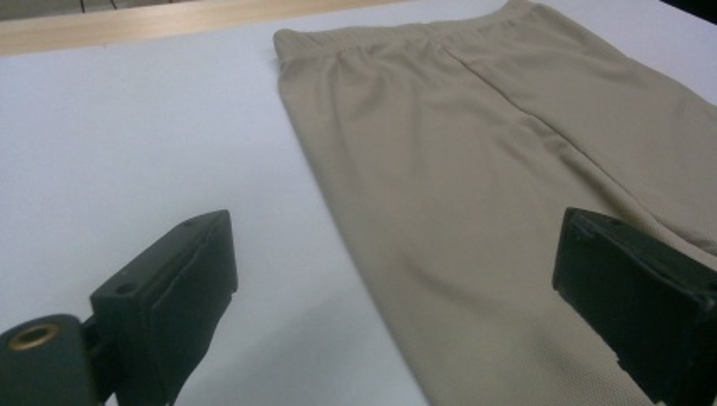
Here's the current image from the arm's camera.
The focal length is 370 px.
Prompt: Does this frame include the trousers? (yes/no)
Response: yes

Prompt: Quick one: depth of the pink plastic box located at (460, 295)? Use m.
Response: This image doesn't seem to have a pink plastic box in it.

